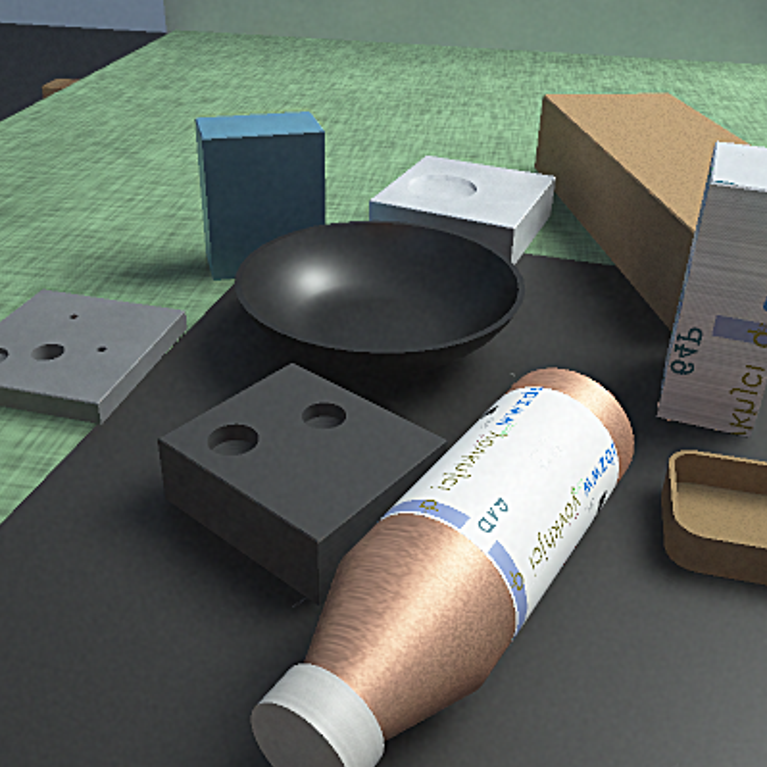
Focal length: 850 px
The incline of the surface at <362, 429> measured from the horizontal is 0 deg.
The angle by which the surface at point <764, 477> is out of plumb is 0 deg.
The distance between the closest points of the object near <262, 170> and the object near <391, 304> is 1 centimetre.
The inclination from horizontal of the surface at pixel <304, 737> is 90 deg.
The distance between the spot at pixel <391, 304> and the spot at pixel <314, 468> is 16 centimetres.
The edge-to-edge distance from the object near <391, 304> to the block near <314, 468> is 1 centimetre.
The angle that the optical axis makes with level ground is 34 deg.
